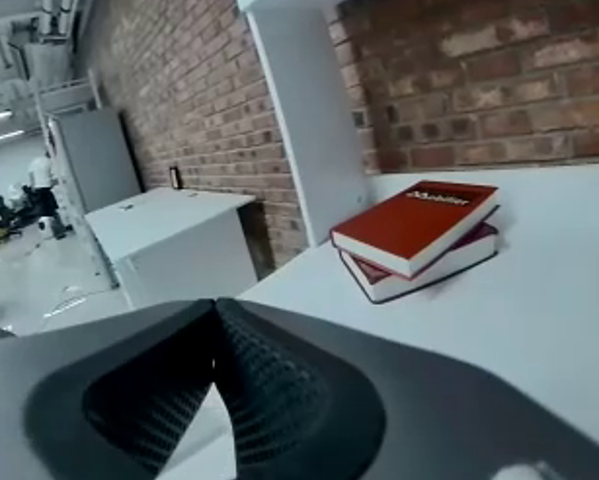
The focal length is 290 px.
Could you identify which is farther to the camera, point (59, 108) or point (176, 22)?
point (59, 108)

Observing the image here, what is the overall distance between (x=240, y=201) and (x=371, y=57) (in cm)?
71.8

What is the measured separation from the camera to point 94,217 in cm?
146.4

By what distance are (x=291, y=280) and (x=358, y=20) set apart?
1.951ft

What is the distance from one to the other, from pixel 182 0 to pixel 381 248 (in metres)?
1.213

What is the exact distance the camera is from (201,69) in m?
1.020

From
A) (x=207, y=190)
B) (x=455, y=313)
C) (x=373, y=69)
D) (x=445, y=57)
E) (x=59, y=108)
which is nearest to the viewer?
(x=455, y=313)

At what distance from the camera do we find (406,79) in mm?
600

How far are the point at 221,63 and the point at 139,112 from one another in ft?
3.522

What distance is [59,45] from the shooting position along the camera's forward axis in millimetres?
1824

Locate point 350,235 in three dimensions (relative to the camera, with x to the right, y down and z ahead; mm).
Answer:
(79, -7, 478)

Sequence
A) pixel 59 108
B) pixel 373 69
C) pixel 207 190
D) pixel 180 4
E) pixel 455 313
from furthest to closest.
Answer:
pixel 59 108 > pixel 207 190 > pixel 180 4 > pixel 373 69 > pixel 455 313

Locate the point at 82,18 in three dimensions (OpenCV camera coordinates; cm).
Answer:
(-192.7, -197.1, 169.2)

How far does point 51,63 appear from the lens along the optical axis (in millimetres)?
2122

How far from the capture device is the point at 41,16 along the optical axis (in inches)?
53.24

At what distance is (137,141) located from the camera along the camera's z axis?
6.131ft

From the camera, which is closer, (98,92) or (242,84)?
(242,84)

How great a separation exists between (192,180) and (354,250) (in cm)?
127.8

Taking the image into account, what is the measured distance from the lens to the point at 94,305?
6.506 feet

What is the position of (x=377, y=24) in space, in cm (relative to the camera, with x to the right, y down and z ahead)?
(20.4, -46.4, 56.1)

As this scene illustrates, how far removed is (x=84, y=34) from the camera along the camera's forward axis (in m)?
1.849

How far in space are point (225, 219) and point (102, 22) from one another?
6.475 ft

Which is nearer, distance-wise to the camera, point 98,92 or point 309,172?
point 309,172
